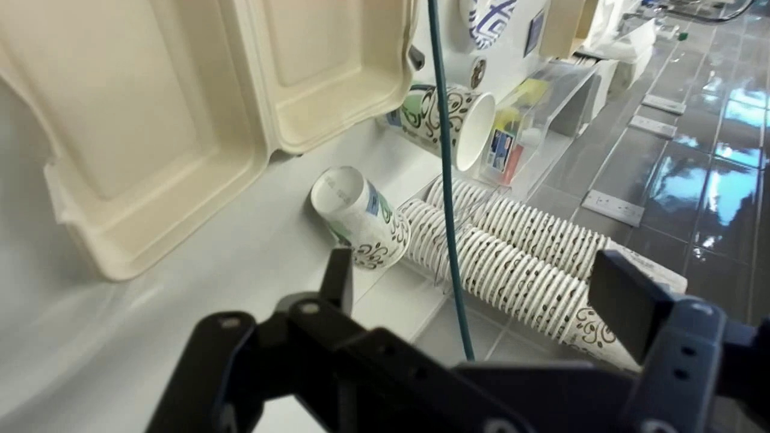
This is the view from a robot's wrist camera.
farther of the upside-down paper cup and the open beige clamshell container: The upside-down paper cup.
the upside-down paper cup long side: 13.6 centimetres.
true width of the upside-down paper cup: 6.7 centimetres.
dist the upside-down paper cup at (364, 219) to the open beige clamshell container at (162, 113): 22.2 centimetres.
